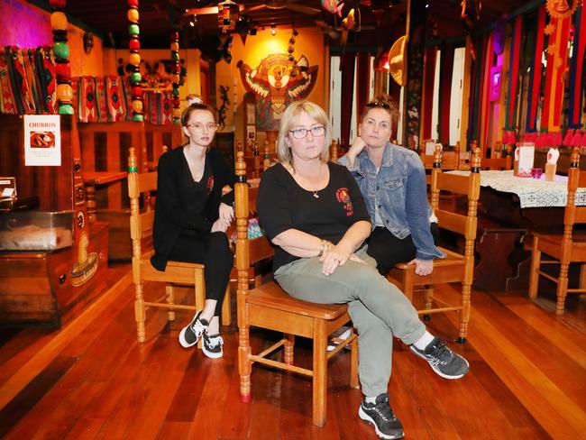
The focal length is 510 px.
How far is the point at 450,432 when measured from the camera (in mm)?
1992

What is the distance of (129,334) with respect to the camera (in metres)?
2.99

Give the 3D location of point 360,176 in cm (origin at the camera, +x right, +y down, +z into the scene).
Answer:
(36, -23, 272)

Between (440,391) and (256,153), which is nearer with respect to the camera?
(440,391)

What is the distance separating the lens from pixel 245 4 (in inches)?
350

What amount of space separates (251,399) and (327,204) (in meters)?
0.92

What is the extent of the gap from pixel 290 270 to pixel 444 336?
1.34 metres

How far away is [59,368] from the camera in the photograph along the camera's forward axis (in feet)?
8.27

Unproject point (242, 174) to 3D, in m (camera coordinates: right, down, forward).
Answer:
(-0.20, -0.19, 2.09)

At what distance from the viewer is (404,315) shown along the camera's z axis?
1.92 meters

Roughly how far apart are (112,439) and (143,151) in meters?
3.37

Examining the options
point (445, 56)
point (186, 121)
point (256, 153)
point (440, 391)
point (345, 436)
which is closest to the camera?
point (345, 436)

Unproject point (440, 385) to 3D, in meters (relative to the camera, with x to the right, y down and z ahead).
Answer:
(0.69, 0.77, 2.38)

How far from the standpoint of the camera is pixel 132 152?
2646mm

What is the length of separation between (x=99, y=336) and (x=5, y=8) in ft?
18.2

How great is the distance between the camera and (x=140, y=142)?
16.0 feet

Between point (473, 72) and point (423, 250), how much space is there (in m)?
7.90

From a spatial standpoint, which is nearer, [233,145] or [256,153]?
[256,153]

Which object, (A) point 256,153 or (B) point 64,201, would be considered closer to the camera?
(B) point 64,201

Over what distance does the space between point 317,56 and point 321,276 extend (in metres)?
9.87

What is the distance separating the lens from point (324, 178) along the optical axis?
2191 millimetres

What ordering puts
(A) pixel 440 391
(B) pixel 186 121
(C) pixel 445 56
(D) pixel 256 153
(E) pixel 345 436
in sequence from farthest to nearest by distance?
1. (C) pixel 445 56
2. (D) pixel 256 153
3. (B) pixel 186 121
4. (A) pixel 440 391
5. (E) pixel 345 436

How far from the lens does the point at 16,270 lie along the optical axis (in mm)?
2932
